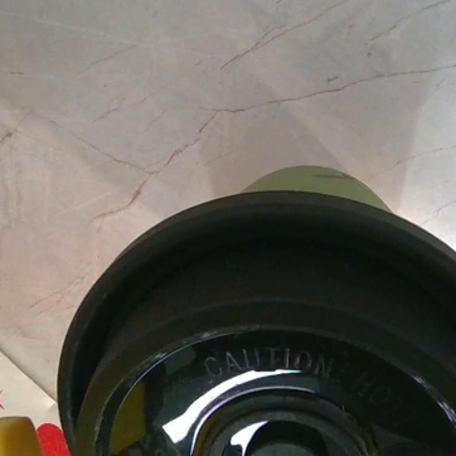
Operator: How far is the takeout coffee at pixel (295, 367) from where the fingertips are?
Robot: 0.9in.
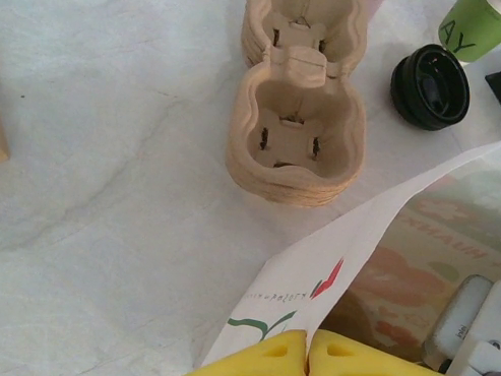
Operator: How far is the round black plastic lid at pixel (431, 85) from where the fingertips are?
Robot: 16.4in.
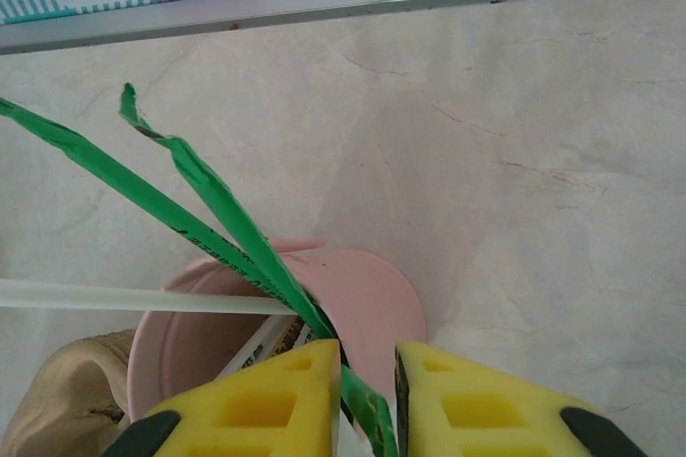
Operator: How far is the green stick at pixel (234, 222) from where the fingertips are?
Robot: 1.6in.
